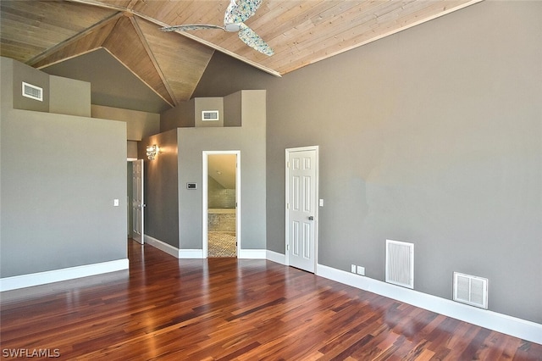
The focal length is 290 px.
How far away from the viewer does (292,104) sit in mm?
5191

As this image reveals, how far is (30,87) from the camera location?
4523 mm

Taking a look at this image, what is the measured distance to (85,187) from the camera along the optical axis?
4.72 metres

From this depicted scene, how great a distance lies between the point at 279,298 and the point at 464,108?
320 cm

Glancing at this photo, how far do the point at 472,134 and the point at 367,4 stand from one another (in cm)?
192

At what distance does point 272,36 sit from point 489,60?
277cm

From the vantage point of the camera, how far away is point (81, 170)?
4.68 meters

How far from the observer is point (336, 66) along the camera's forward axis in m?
4.43

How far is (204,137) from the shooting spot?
580 cm

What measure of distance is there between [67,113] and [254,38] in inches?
153

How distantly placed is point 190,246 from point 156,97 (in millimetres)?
4192

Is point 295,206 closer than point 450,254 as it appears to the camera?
No

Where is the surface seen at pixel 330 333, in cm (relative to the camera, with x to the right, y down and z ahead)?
(61, 157, 294)

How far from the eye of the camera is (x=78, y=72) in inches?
247

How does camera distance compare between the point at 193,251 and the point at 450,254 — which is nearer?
the point at 450,254

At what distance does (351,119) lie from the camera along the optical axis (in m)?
4.25

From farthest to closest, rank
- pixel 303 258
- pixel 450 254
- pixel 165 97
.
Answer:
pixel 165 97 → pixel 303 258 → pixel 450 254

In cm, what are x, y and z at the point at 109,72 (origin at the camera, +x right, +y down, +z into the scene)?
(-380, -254, 673)

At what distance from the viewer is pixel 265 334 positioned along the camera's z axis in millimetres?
2918

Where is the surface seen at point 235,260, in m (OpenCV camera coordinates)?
(-0.70, 1.56, 5.58)

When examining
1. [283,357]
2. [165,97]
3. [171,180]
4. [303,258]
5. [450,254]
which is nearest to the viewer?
[283,357]

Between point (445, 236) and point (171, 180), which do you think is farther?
point (171, 180)

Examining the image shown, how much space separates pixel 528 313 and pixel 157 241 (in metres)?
6.38
